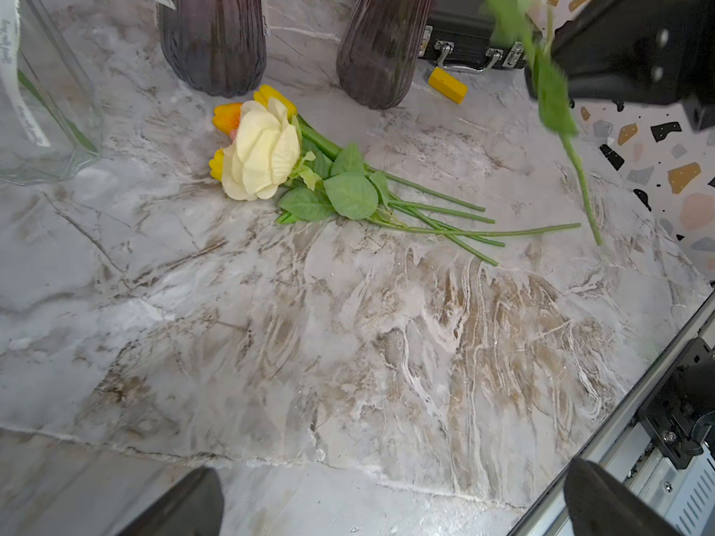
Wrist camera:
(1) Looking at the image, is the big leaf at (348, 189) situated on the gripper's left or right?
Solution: Left
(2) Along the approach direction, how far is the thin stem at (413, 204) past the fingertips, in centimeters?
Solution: Approximately 35.1 centimeters
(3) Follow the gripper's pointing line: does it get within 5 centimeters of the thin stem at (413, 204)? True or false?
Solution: True
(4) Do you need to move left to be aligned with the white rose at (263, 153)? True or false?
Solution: True
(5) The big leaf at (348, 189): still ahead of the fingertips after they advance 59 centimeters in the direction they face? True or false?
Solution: False
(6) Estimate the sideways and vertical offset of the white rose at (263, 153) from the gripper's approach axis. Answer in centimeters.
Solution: 10.4 centimeters left; 4.3 centimeters up
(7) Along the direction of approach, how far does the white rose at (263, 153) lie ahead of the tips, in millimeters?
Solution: Approximately 234 millimeters
